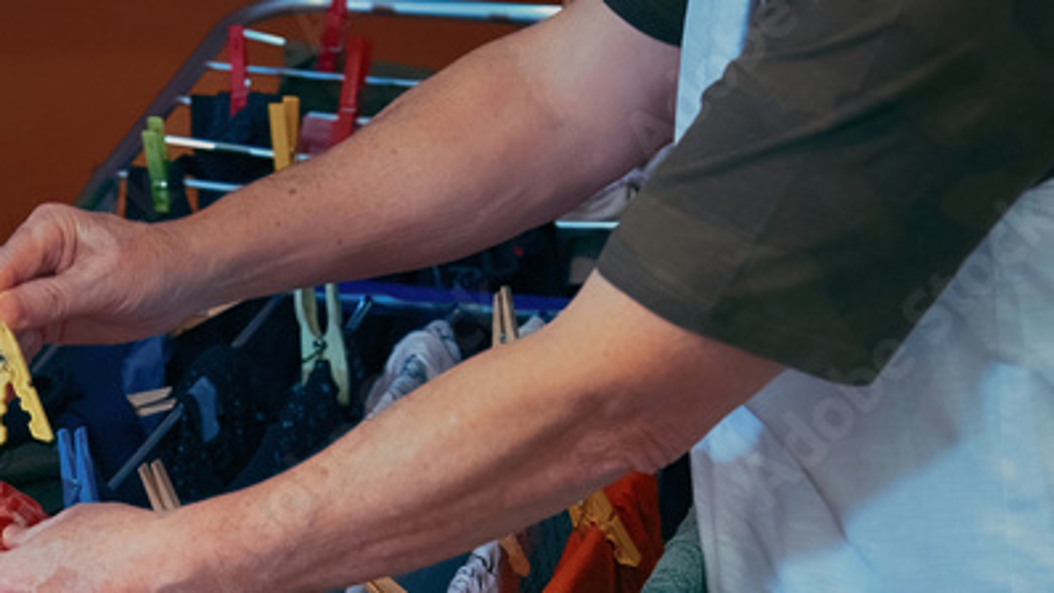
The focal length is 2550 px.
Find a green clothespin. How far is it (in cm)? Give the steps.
Position in the image: (157, 165)
Endpoints: (152, 117), (162, 213)
Span in the image = sqrt((162 - 152)^2 + (213 - 117)^2) = 97 px
True span ≈ 7.0 cm
Distance = focal length * true span / span in the image = 2550 * 7.0 / 97 = 184.0 cm
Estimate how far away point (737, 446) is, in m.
1.30
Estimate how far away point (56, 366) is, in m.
1.73
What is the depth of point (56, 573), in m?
1.22
